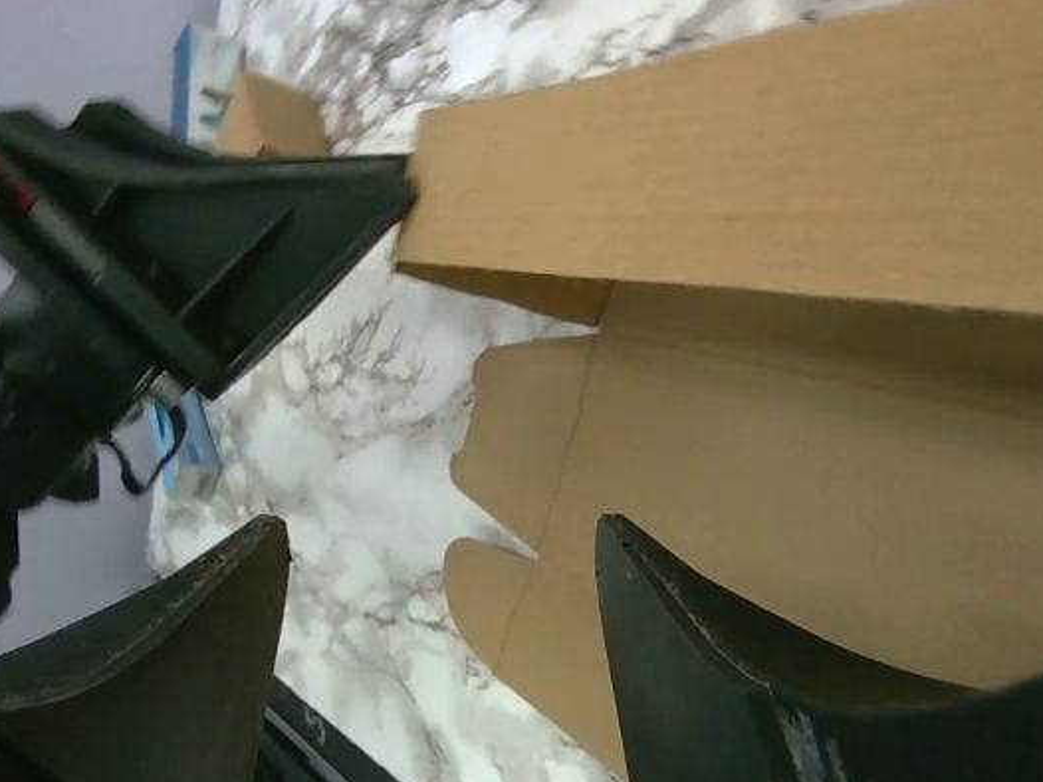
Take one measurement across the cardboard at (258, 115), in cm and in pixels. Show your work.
Real size ~ 6.2 cm
Edges: (225, 115), (320, 115)
Size in pixels = 320 - 225 = 95 px
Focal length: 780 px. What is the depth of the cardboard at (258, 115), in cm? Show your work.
Depth = focal length * real size / size in pixels = 780 * 6.2 / 95 = 50.9 cm
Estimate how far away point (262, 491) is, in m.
0.537
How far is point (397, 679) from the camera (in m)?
0.377
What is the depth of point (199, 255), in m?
0.234
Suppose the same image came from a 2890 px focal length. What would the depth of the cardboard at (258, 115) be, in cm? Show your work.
Depth = focal length * real size / size in pixels = 2890 * 6.2 / 95 = 188.6 cm
